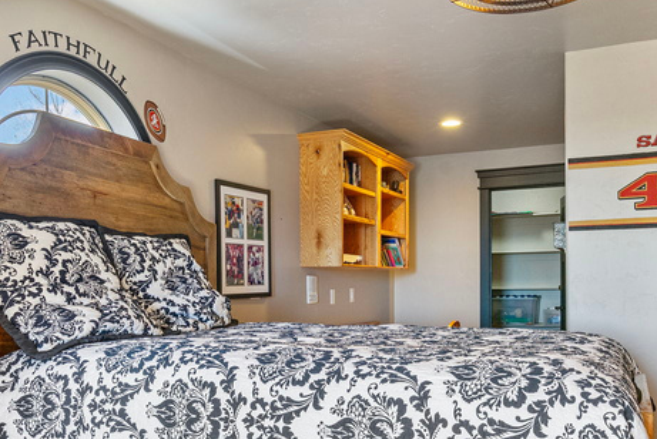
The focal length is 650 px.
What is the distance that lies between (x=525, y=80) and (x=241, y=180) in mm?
1867

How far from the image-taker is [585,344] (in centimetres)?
233

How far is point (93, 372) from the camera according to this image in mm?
1934

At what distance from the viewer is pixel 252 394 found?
170 cm

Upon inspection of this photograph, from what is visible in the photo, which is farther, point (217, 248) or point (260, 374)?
point (217, 248)

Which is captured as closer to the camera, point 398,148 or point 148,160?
point 148,160

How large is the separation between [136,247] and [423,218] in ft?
13.2

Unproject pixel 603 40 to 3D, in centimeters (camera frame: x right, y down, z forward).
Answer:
(143, -91, 362)

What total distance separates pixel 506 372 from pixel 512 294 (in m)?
5.17

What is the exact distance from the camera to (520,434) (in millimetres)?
1406

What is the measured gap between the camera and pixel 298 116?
194 inches

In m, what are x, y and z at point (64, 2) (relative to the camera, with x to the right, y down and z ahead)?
(-1.15, -0.93, 2.94)

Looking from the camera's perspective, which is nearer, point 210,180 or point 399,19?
point 399,19

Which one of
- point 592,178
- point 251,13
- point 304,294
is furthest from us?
point 304,294

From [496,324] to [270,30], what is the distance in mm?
3991

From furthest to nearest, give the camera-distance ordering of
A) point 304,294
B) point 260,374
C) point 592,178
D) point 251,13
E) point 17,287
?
1. point 304,294
2. point 592,178
3. point 251,13
4. point 17,287
5. point 260,374

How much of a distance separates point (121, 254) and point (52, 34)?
0.97m

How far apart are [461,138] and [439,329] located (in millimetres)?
3026

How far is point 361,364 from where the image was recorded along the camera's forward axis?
1686 mm

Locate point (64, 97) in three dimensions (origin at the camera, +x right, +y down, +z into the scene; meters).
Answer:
(-1.22, -0.55, 3.06)

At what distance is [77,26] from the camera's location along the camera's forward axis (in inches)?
118

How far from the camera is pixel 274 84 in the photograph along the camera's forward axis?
4.23m

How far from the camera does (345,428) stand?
1.57m
